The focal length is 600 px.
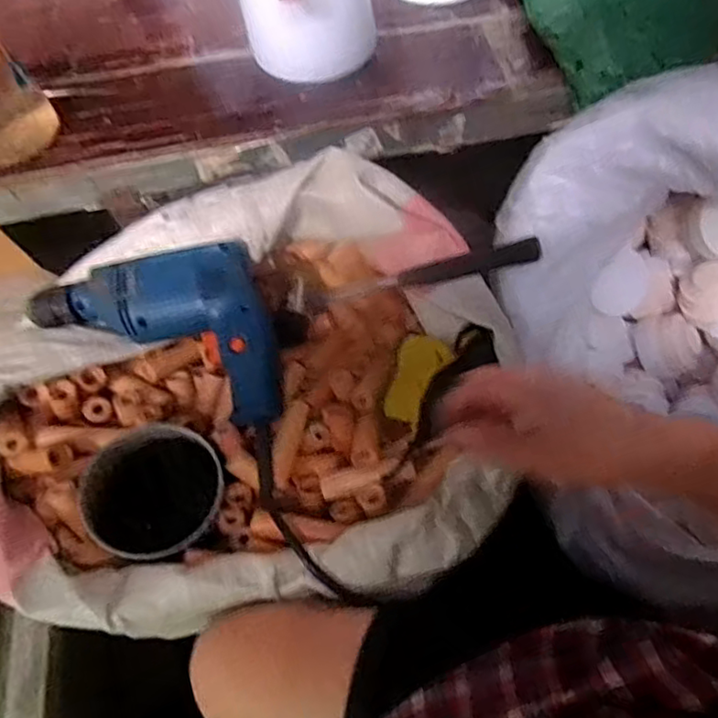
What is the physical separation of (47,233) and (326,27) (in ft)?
2.152

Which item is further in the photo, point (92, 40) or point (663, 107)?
point (92, 40)

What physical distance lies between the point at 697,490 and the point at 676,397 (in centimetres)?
38.0

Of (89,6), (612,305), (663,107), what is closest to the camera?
(663,107)

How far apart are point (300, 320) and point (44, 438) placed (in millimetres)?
244

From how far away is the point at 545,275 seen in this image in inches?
19.88

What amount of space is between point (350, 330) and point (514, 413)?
31.1cm

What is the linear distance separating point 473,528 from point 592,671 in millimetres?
132

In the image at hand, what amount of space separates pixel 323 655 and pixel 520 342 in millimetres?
290

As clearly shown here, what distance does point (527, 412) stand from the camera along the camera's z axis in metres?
0.352

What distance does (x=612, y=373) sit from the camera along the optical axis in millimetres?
586

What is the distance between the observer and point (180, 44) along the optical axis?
0.685 meters

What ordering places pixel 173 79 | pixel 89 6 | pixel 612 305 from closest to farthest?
pixel 612 305 < pixel 173 79 < pixel 89 6

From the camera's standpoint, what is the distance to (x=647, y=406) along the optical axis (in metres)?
0.601

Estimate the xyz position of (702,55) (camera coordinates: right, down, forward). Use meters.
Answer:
(0.341, -0.301, 0.546)

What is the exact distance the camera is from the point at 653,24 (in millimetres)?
524

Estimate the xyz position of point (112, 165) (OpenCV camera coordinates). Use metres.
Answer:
(-0.234, -0.189, 0.621)

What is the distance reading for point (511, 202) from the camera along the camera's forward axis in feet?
1.739

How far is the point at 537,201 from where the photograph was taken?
0.499m

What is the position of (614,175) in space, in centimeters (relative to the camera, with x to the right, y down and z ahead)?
(22.2, -15.8, 48.8)

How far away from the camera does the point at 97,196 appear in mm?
637

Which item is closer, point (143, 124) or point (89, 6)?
point (143, 124)

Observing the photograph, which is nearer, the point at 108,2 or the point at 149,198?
the point at 149,198
